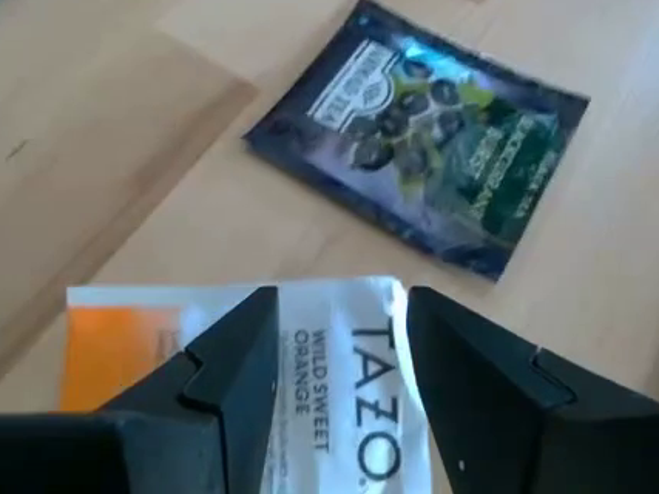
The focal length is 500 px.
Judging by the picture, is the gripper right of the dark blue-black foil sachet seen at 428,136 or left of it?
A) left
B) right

A)

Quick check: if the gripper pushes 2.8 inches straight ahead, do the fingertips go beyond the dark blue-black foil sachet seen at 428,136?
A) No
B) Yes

B)

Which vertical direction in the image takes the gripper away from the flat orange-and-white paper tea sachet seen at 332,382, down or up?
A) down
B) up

B)

